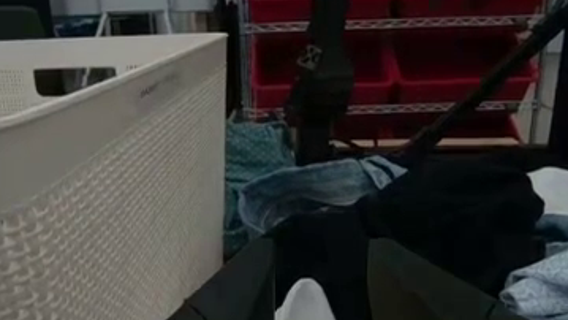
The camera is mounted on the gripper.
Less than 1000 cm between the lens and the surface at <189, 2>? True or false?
true

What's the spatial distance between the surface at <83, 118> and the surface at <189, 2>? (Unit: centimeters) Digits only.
608

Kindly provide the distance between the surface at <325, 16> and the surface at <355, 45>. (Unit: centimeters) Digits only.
141

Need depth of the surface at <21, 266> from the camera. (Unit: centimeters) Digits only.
15

